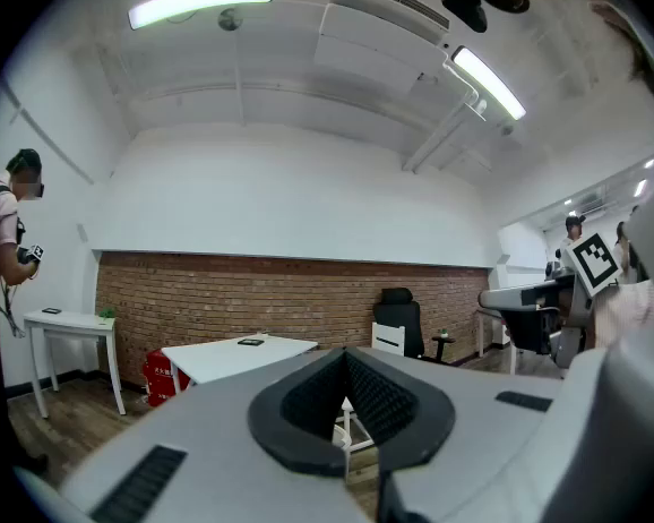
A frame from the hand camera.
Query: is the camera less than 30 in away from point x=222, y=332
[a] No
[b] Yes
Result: a
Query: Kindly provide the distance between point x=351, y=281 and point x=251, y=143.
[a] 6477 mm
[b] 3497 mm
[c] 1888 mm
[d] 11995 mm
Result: c
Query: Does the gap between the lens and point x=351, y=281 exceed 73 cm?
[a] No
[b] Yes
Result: b
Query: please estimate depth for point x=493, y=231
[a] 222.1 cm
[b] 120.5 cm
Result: a
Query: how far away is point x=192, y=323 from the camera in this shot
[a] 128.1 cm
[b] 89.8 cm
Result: a
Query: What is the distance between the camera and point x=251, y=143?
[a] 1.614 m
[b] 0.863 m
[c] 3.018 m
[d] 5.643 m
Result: a
